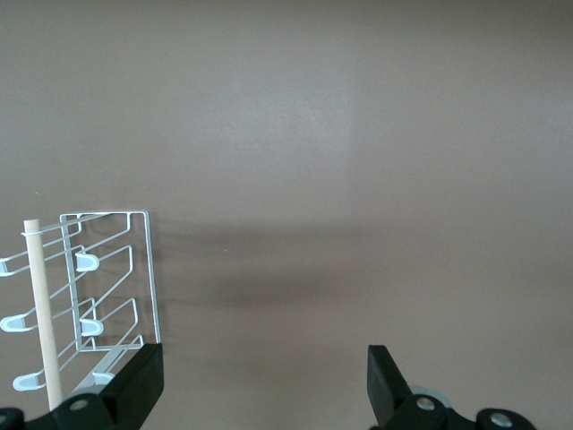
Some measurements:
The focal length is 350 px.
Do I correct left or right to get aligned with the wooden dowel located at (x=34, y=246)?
left
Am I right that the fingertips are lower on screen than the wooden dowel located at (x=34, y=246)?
yes
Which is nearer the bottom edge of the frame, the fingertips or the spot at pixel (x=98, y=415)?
the spot at pixel (x=98, y=415)
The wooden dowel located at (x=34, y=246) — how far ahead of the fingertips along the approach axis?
0.21 meters
